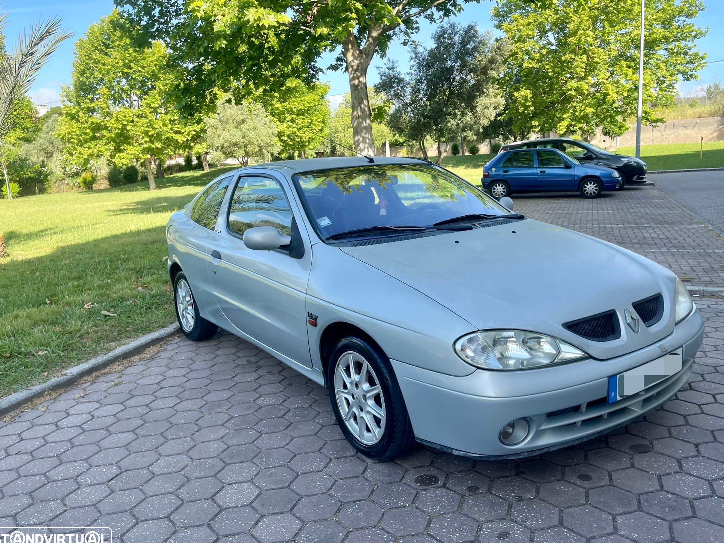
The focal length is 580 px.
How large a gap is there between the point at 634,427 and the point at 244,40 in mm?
13291

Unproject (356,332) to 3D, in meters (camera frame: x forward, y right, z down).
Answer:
(3.17, -0.03, 0.33)

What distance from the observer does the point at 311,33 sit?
14.5 meters

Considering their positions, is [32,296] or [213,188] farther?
[32,296]

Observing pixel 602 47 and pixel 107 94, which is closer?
pixel 602 47

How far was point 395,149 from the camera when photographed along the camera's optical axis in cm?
6400

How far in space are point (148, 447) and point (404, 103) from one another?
30250 mm

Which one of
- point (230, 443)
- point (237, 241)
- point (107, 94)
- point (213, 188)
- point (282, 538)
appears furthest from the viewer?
point (107, 94)

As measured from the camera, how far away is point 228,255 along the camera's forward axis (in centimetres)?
444

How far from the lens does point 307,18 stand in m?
14.1

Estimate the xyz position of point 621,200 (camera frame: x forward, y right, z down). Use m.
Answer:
(15.59, 7.04, -1.91)

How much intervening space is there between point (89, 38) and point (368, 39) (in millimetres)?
33516

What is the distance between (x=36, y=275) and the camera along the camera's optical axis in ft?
29.0

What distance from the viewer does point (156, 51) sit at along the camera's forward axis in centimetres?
3982

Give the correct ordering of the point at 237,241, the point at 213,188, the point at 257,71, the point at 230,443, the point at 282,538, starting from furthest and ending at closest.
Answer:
the point at 257,71, the point at 213,188, the point at 237,241, the point at 230,443, the point at 282,538

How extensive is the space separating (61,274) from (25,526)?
6.57m

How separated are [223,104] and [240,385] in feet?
131

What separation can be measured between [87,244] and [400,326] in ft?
36.2

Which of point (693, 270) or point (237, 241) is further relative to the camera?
point (693, 270)

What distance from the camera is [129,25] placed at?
1517cm

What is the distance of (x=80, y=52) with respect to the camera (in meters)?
39.4

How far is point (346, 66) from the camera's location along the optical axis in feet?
51.4

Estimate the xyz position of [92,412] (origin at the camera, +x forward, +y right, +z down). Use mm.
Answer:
(4245, -1958, 1025)
